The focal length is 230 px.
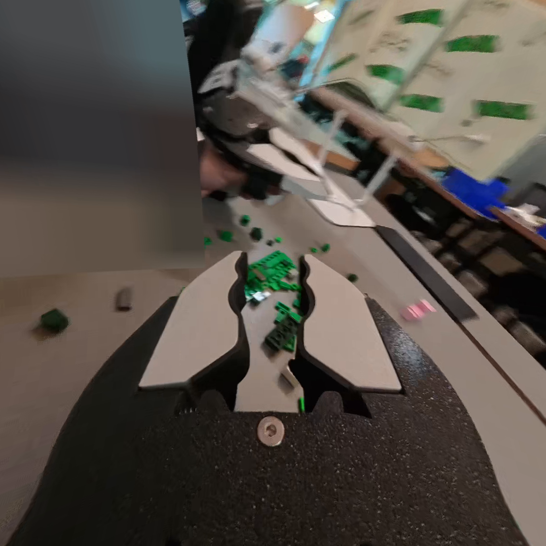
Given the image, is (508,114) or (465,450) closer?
(465,450)

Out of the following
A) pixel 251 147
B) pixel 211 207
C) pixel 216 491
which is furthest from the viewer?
pixel 211 207

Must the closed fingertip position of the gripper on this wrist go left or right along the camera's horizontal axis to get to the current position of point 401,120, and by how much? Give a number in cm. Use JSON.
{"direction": "right", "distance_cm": 20.8}

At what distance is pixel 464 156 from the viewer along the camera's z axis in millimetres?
339

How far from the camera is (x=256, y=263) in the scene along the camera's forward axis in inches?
9.91

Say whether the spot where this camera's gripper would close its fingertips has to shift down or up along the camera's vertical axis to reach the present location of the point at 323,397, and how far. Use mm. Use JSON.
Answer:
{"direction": "down", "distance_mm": 42}

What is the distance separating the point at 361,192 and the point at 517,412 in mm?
569

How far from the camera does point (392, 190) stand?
105.69 inches

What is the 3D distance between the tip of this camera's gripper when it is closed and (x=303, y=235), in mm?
218

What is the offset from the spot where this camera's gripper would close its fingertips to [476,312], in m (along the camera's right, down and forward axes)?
(0.397, 0.088, 0.304)

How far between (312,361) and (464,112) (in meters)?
0.46

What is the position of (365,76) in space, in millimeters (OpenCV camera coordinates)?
(143, -303, 353)

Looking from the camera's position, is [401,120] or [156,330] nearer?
[156,330]

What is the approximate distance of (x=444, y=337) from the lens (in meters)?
0.33

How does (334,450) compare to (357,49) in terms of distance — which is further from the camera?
(357,49)

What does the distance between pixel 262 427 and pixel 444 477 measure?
3.7 cm

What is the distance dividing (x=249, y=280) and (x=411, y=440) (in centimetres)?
18.7

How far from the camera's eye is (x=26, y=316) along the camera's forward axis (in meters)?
0.14

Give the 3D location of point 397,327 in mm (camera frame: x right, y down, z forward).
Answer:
(43, 19, 80)

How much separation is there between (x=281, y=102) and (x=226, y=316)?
3.668ft

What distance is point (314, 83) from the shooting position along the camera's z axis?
422 millimetres

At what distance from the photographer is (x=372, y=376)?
0.06 m

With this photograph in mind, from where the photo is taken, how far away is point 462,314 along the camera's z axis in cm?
40.9

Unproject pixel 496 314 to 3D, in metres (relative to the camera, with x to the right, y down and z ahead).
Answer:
(1.869, 0.350, 1.912)

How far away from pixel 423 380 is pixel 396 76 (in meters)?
0.47

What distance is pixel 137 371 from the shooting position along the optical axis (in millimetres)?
65

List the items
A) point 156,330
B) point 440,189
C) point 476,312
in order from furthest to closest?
point 440,189, point 476,312, point 156,330
